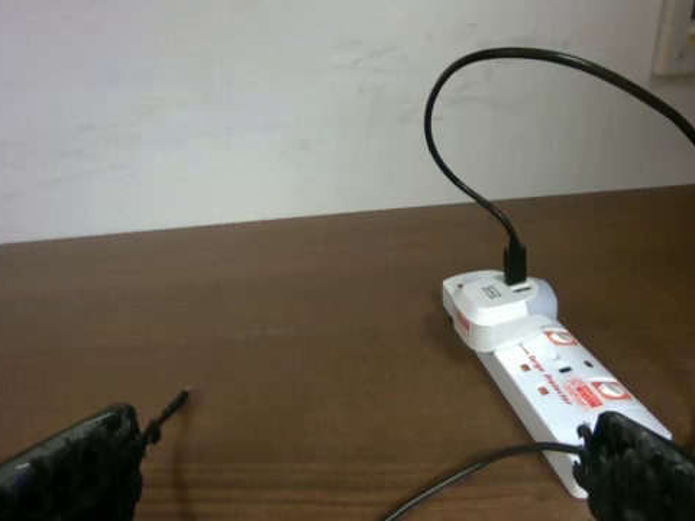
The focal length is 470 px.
In this image, which is closer: point [183, 165] or point [369, 362]? point [369, 362]
Where along the depth axis is point [401, 494], counting from the camera? 27 cm
In terms of depth, which comes first from the camera: point [219, 252] or point [164, 358]? point [164, 358]
How much distance separates the camera from point [468, 107]? 56 cm
Point [472, 143] is how far from the camera? 58 cm
How far apart, point to point, are point [164, 358] and point [468, 107]? 43 cm
